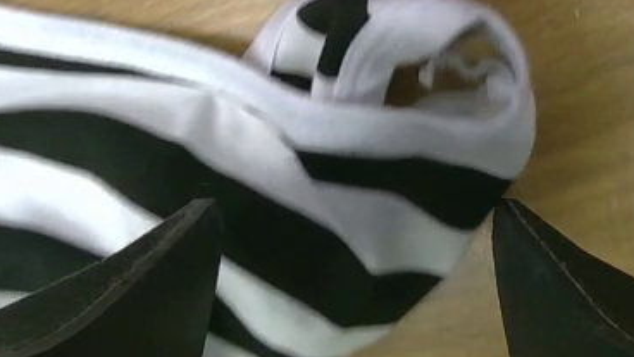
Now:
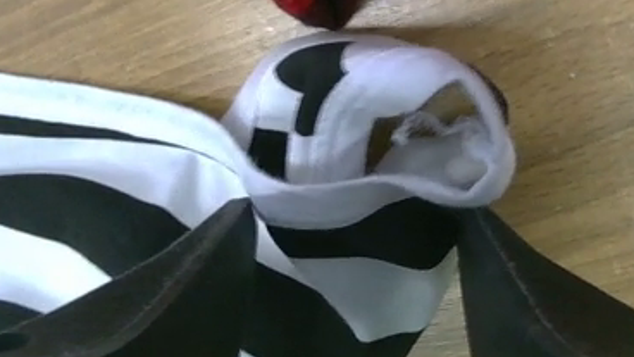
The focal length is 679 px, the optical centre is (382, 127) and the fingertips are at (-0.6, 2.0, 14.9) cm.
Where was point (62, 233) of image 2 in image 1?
[87, 162]
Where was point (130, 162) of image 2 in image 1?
[148, 99]
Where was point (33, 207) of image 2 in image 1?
[56, 139]
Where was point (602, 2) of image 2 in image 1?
out of view
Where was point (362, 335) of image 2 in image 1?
[374, 268]
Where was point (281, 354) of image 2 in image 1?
[293, 278]
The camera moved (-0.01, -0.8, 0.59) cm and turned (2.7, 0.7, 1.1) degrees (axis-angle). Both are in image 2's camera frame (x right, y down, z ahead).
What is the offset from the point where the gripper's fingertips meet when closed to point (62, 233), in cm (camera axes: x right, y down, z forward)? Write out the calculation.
Same point in image 1: (87, 162)
Lens distortion: small
With the camera's turn undone = (87, 162) rotated by (-2.7, -0.7, -1.1) degrees = (77, 200)
Parallax in y = 200 - 233 = -33 px
Pixels from centre = 200 - 127 = 73 px
Depth = (focal length * move down - pixels from centre * move ahead) / parallax = (679 * (-0.8) - 73 * 0.59) / (-33) = (-543.2 - 43.07) / (-33) = -586.27 / (-33) = 17.8 cm
Right of the camera = (x - centre x) * depth / focal length = (62 - 382) * 17.8 / 679 = -8.4 cm
Down from the camera = (y - centre y) * depth / focal length = (233 - 127) * 17.8 / 679 = 2.8 cm
From the fingertips = (right, down, depth) - fingertips = (-8.4, 2.8, 17.8) - (-0.6, 2.0, 14.9) = (-7.8, 0.8, 2.9) cm
Between the fingers? no
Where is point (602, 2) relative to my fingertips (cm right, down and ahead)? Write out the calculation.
Same point in image 1: out of view, so can't triangulate
Depth by eye: about 14.3 cm
Right of the camera = (x - centre x) * depth / focal length = (602 - 382) * 14.3 / 679 = 4.6 cm
Down from the camera = (y - centre y) * depth / focal length = (2 - 127) * 14.3 / 679 = -2.6 cm
From the fingertips = (right, down, depth) - fingertips = (4.6, -2.6, 14.3) - (-0.6, 2.0, 14.9) = (5.2, -4.6, -0.6) cm
Between the fingers? no
